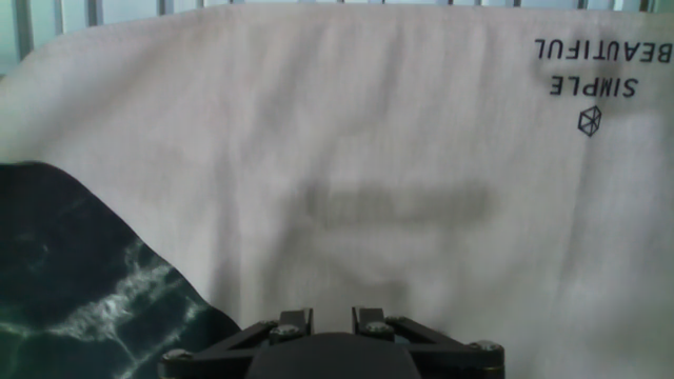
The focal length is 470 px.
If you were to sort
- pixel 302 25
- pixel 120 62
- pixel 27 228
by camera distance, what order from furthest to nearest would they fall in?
pixel 27 228 > pixel 302 25 > pixel 120 62

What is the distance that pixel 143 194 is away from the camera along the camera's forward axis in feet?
0.965

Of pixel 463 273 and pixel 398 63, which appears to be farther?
pixel 463 273

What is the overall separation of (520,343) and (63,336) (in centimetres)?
31.0

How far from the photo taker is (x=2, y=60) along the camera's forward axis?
27.6cm

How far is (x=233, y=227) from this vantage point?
0.302 metres

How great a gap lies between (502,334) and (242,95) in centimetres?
23.5

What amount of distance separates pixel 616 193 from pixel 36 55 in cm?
34.3

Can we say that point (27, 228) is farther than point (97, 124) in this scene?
Yes

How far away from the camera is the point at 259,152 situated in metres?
0.290

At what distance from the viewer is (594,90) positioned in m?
0.287

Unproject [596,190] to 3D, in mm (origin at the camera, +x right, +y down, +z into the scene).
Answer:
(163, 3, 305)

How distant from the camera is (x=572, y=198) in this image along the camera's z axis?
30.5cm

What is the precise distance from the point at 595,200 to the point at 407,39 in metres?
0.159

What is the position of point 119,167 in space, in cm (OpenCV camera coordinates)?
(-13.3, -1.1, 28.9)

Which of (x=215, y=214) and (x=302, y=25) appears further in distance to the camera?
(x=215, y=214)

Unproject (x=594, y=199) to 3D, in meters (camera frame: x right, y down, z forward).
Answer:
(0.163, 0.009, 0.306)

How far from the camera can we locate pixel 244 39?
27.2 centimetres

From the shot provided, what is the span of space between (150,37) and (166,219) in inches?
4.35

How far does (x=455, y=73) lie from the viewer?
283mm

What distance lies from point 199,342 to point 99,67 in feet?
0.606

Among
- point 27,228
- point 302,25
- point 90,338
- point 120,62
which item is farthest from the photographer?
point 90,338

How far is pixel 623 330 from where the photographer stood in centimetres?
33.3
